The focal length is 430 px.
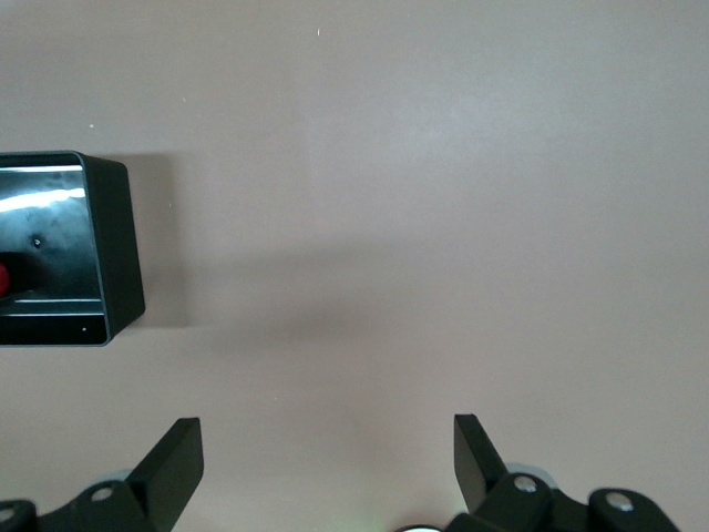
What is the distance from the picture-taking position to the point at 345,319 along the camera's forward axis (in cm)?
61.7

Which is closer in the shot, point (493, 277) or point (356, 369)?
point (493, 277)

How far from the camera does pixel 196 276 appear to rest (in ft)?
2.037

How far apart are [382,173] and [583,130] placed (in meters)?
0.260

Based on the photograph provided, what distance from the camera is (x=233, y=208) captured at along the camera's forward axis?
1.955 ft

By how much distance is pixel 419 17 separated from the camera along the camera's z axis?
527mm

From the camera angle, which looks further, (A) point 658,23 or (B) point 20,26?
(B) point 20,26

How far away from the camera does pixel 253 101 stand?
22.20 inches

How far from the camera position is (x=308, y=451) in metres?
0.666

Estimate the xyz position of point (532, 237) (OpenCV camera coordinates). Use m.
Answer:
(0.234, -0.040, 0.572)

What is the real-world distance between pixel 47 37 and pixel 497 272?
683 millimetres

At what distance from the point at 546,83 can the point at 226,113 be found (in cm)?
41.4

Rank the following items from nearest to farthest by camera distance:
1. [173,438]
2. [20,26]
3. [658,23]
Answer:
[173,438] < [658,23] < [20,26]

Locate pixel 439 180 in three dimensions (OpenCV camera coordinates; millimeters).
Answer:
(108, -116, 566)

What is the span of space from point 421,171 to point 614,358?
1.239ft

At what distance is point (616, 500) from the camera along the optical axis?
0.311 ft

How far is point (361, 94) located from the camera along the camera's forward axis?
0.551 meters

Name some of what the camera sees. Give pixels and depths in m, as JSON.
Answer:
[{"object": "box", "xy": [106, 243], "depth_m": 0.539}]
